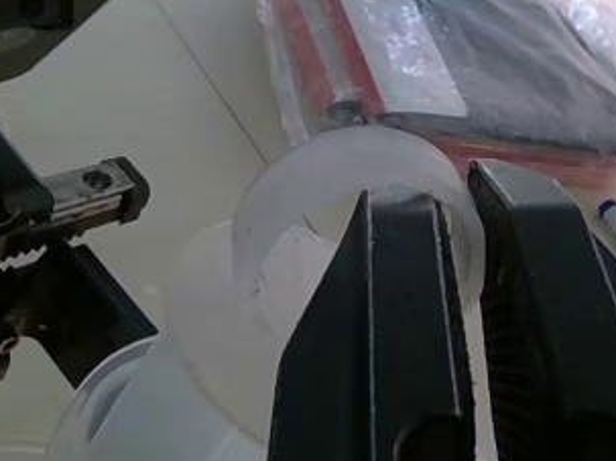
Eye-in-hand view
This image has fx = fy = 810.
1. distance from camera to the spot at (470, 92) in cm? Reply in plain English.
From the lens, the spot at (470, 92) is about 45.6 centimetres away.
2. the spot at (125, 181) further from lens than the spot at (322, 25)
Nope
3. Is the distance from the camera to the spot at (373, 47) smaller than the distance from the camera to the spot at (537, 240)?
Nope
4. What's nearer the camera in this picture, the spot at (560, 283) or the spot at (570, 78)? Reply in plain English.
Between the spot at (570, 78) and the spot at (560, 283), the nearer to the camera turns out to be the spot at (560, 283).
